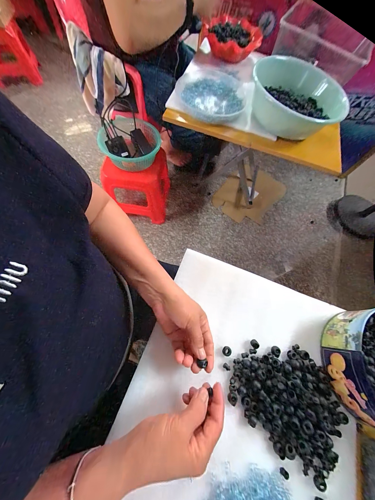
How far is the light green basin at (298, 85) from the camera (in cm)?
60.1
